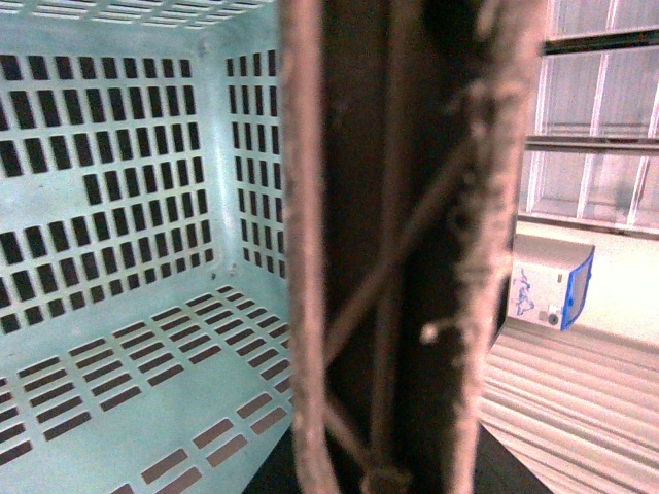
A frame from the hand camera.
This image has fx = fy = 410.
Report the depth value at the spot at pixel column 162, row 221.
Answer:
30.1 centimeters
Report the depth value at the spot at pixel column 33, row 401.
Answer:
24.1 centimeters
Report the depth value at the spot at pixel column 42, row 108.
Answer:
23.3 centimeters
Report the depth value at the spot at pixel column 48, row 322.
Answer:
26.6 centimeters
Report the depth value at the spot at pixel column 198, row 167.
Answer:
30.7 centimeters
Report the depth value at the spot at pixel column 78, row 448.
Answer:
21.7 centimeters
